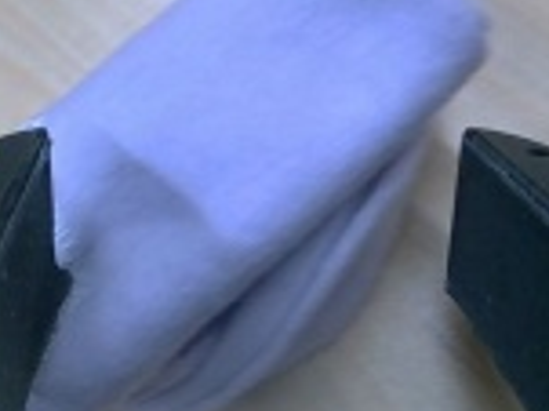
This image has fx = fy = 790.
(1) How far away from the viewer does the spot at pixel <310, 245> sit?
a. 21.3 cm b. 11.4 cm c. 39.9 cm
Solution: b. 11.4 cm
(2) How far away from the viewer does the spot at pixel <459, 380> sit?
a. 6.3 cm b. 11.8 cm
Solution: b. 11.8 cm
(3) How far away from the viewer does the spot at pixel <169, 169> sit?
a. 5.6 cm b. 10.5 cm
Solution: b. 10.5 cm
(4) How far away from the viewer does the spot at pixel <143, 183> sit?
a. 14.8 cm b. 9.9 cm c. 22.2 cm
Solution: b. 9.9 cm
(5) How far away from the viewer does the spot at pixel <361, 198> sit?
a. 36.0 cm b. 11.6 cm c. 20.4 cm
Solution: b. 11.6 cm
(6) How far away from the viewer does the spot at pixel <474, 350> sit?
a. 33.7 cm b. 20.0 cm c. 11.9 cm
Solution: c. 11.9 cm
